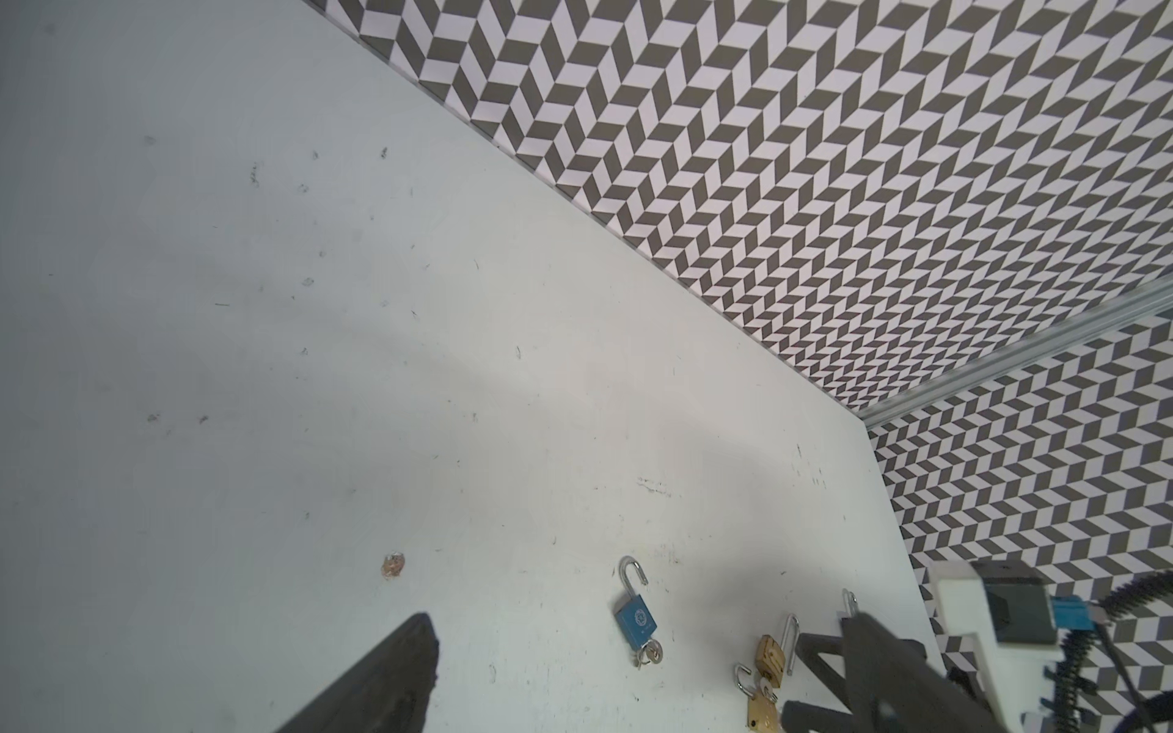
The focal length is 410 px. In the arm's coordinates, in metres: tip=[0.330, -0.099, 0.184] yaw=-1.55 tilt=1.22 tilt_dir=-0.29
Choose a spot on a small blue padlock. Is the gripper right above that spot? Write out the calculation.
Small blue padlock: pixel (633, 617)
Spot straight below the gripper: (404, 690)
Gap right in the image: about 0.134 m
Gap up in the image: about 0.044 m
Image right, in the arm's axes = (cos(yaw), sin(yaw)) = (cos(-1.55), sin(-1.55)) = (0.021, -1.000)
Image up, in the arm's axes = (-sin(yaw), cos(yaw)) = (1.000, 0.021)
Move = gap right * image right + gap up * image up = 0.134 * (0.021, -1.000) + 0.044 * (1.000, 0.021) = (0.047, -0.133) m
New position = tip + move = (0.330, -0.099) + (0.047, -0.133) = (0.377, -0.232) m
Distance to move = sqrt(0.047^2 + (-0.133)^2) = 0.141 m
Lined up (within 0.02 m)? 0.141 >= 0.02, so no
